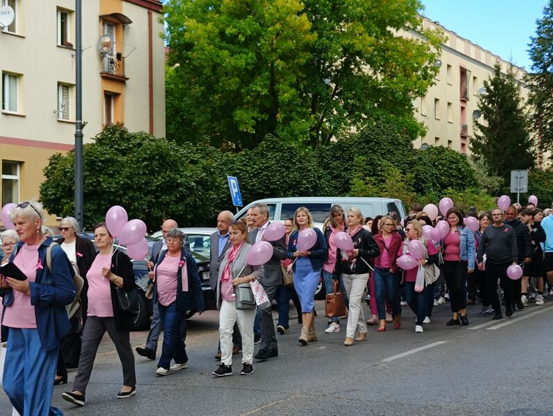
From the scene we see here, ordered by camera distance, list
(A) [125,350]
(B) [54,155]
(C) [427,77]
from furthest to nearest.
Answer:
(C) [427,77] → (B) [54,155] → (A) [125,350]

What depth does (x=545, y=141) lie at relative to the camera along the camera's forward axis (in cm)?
4494

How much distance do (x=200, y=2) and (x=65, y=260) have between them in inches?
1201

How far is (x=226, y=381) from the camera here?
888 cm

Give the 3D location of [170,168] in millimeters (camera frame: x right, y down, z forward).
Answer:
(-2725, -1006, 21938)

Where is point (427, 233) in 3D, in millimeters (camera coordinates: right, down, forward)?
(2377, 398, 13430)

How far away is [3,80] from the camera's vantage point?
94.2 ft

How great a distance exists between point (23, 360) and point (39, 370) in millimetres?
180

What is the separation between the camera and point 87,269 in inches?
377

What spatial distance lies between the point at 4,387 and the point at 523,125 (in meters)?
46.3

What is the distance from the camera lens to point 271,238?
35.1 ft

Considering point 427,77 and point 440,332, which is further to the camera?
point 427,77

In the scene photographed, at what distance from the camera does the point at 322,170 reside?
31.1 m

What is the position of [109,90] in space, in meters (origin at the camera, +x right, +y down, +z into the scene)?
(-6.44, -4.55, 33.06)

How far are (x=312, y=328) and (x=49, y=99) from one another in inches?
836

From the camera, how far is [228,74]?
34719mm

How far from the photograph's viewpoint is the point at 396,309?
13305 mm

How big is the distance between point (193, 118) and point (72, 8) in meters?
8.17

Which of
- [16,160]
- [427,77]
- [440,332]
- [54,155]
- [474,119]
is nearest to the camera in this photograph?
[440,332]

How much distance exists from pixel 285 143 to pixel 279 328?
17152mm

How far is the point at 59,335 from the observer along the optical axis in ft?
20.3

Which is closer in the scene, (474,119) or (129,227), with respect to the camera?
(129,227)

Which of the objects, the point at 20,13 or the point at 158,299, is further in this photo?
the point at 20,13
